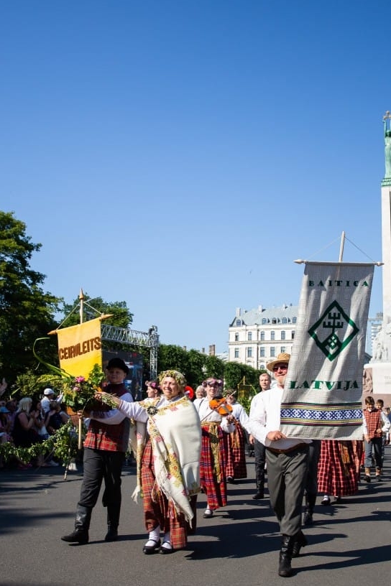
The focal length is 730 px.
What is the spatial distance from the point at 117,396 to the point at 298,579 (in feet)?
8.33

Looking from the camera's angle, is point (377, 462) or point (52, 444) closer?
point (52, 444)

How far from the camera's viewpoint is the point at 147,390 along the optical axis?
11.9 m

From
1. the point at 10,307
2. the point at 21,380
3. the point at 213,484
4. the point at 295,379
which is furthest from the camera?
the point at 10,307

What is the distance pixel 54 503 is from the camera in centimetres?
1050

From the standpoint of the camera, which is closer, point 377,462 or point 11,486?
point 11,486

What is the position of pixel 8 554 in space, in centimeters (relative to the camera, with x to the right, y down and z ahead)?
(-177, 247, 685)

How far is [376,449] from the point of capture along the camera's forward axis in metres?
15.9

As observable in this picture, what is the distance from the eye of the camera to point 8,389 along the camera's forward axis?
28794 millimetres

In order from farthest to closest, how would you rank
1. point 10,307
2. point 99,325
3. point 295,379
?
point 10,307, point 99,325, point 295,379

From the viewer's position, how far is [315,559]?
686 cm

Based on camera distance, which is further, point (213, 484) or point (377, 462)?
point (377, 462)

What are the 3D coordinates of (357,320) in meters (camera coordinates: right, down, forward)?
(1.57, 0.27, 7.07)

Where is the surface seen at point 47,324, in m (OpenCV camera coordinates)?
(-7.52, 1.63, 37.22)

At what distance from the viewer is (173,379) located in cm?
715

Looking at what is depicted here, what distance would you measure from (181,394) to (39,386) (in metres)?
1.81

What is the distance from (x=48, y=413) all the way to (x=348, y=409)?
42.8ft

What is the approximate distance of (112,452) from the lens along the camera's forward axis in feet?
24.2

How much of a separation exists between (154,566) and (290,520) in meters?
1.27

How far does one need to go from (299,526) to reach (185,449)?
132cm

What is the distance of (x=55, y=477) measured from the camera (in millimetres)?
14395

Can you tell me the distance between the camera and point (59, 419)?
741 inches

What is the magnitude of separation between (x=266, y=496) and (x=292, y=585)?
6.55 metres
